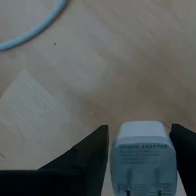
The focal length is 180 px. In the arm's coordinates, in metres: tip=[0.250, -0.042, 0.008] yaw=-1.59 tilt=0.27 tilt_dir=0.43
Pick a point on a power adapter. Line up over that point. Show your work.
Power adapter: at (144, 155)
Spot straight below the gripper: (139, 127)
Gap right in the image ≈ 0.003 m
Gap up in the image ≈ -0.004 m
Image right, in the arm's axes = (cos(yaw), sin(yaw)) = (cos(-1.59), sin(-1.59)) = (-0.019, -1.000)
Image up, in the arm's axes = (-sin(yaw), cos(yaw)) = (1.000, -0.019)
Move = gap right × image right + gap up × image up = 0.003 × (-0.019, -1.000) + (-0.004) × (1.000, -0.019) = (-0.004, -0.003) m
Target = tip + move = (0.250, -0.042) + (-0.004, -0.003) = (0.246, -0.045) m
Distance to move = √((-0.004)² + (-0.003)²) = 0.005 m
Lined up to begin with (within 0.02 m)? 0.005 < 0.02, so yes
